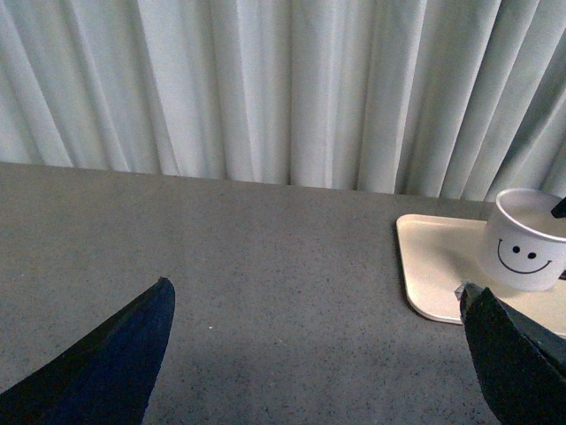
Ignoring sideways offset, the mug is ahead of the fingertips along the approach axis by 9 inches.
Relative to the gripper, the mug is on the right.
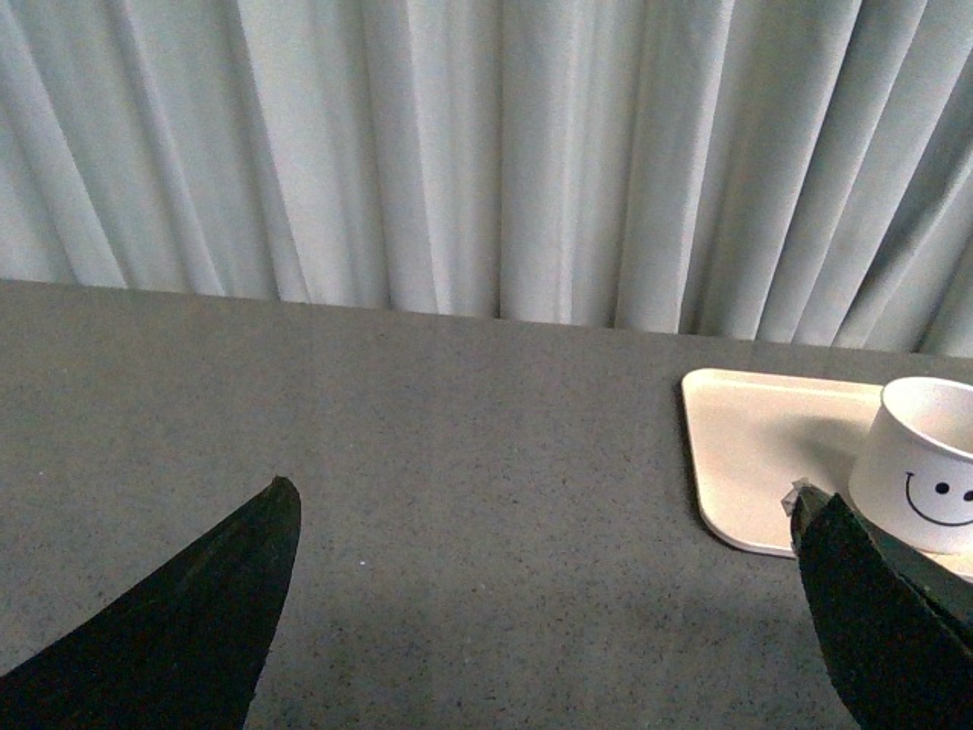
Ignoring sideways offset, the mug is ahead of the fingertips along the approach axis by 8 inches.
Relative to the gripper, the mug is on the right.
